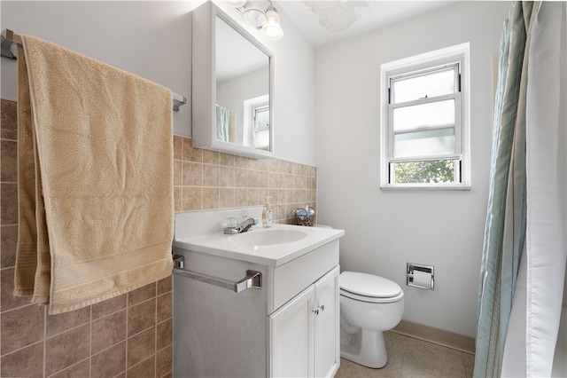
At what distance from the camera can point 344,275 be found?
5.85 feet

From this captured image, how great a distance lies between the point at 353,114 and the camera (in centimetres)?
207

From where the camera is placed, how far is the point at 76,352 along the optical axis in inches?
30.9

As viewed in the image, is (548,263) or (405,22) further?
(405,22)

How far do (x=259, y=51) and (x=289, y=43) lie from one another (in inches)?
22.6

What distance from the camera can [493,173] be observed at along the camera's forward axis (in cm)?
124

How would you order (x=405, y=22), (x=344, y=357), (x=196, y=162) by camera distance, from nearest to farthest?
(x=196, y=162) < (x=344, y=357) < (x=405, y=22)

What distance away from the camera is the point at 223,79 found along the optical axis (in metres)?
1.20

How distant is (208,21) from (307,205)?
1.45 meters

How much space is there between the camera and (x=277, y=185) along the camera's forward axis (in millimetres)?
1712

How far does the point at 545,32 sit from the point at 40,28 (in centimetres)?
176

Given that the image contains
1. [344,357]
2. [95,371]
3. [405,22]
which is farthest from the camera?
[405,22]

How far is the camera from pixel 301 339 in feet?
3.38

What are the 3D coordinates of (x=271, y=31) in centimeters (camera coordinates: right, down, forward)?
(-7, -92, 140)

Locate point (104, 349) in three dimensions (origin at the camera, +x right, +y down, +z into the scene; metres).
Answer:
(-0.63, 0.57, 0.85)

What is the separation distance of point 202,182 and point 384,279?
4.59 feet

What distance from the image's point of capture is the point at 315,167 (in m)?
2.24

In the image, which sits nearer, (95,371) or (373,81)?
(95,371)

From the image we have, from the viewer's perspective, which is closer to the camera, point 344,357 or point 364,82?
point 344,357

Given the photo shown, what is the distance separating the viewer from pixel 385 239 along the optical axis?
1.93 meters

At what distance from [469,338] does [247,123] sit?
80.8 inches

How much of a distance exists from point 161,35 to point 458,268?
224 centimetres

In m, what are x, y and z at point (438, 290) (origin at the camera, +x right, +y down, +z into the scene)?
(1.13, 0.74, 1.76)
